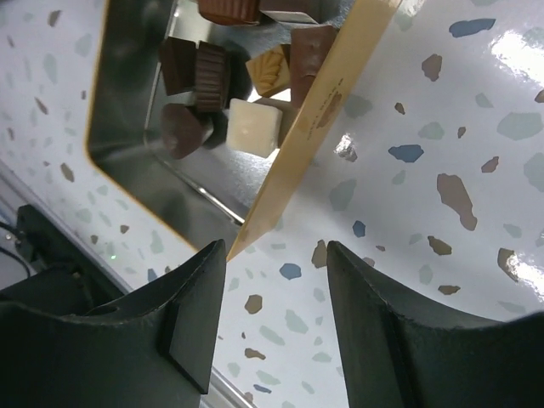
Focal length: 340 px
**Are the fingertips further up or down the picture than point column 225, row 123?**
In the picture, the fingertips appear further down.

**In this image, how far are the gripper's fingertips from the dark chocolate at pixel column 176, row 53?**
Around 11.7 cm to the dark chocolate at pixel column 176, row 53.

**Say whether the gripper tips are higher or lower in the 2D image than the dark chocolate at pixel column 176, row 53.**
The gripper tips are lower in the 2D image.

